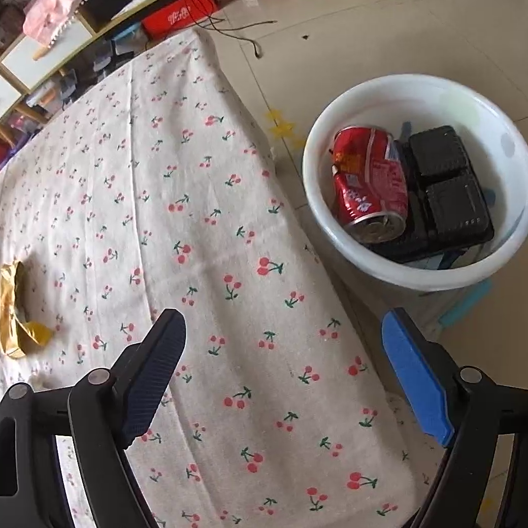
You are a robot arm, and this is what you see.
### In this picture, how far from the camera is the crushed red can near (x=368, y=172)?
23.3 centimeters

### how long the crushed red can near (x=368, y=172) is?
9.1 centimeters

